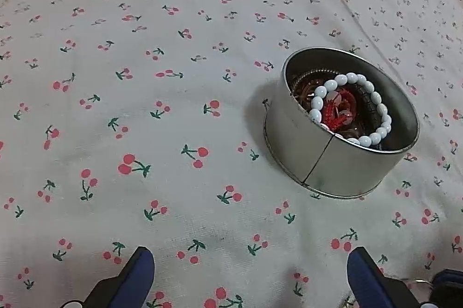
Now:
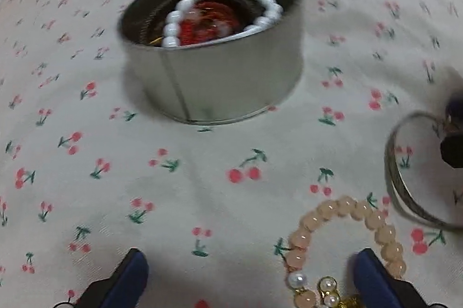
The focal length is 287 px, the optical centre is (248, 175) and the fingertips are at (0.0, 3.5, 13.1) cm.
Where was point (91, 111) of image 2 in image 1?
[217, 133]
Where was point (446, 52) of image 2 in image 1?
out of view
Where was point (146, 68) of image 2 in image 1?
[299, 133]
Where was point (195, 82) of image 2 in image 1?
[328, 162]
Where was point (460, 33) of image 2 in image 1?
out of view
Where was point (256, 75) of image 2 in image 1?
[370, 175]
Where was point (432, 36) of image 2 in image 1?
out of view
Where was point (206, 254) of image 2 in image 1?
[301, 294]
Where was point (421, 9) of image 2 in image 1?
out of view
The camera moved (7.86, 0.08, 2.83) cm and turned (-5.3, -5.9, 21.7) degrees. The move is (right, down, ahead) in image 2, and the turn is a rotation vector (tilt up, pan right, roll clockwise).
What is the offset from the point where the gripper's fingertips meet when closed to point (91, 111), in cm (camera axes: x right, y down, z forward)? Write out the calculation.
In image 1: (217, 133)
Lens distortion: too large to triangulate
Depth ≈ 14.6 cm
Right of the camera ≈ -9.1 cm
Down from the camera ≈ -3.7 cm
From the fingertips = (right, down, depth) − fingertips = (-9.1, -3.7, 14.6) − (0.0, 3.5, 13.1) = (-9.1, -7.2, 1.5) cm
Between the fingers? no
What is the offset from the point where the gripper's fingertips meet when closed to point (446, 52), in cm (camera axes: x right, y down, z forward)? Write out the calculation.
In image 1: out of view, so can't triangulate
Depth ≈ 14.5 cm
Right of the camera ≈ 13.3 cm
Down from the camera ≈ -8.3 cm
From the fingertips = (right, down, depth) − fingertips = (13.3, -8.3, 14.5) − (0.0, 3.5, 13.1) = (13.3, -11.8, 1.4) cm
Between the fingers? no
